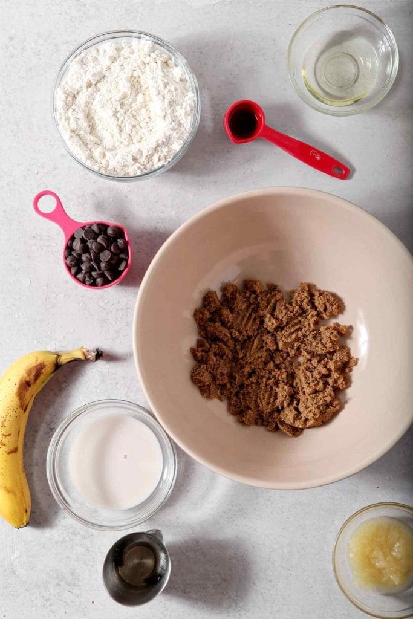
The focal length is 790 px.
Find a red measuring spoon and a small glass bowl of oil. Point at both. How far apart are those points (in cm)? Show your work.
Red measuring spoon: at (256, 127), depth ≈ 68.5 cm
Small glass bowl of oil: at (342, 60), depth ≈ 69.8 cm
Gap across the image ≈ 9.9 cm
Depth gap = 69.8 - 68.5 = 1.3 cm
Total distance = sqrt(gap across the image^2 + depth gap^2) = sqrt(9.9^2 + 1.3^2) = 10.0 cm
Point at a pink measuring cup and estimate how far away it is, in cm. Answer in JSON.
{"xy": [70, 230], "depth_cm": 66.9}
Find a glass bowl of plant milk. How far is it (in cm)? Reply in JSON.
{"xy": [110, 464], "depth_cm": 70.8}
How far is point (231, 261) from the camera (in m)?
0.686
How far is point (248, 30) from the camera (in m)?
0.695
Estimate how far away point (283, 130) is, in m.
0.695
